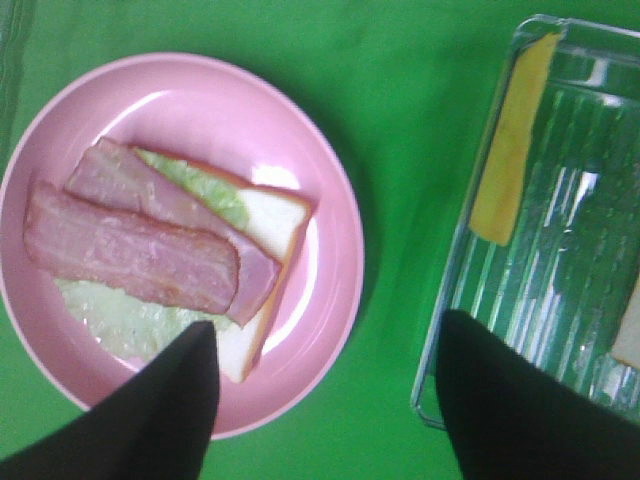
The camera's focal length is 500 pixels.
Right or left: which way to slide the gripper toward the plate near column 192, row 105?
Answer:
left
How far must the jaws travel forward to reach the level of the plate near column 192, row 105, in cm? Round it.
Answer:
19
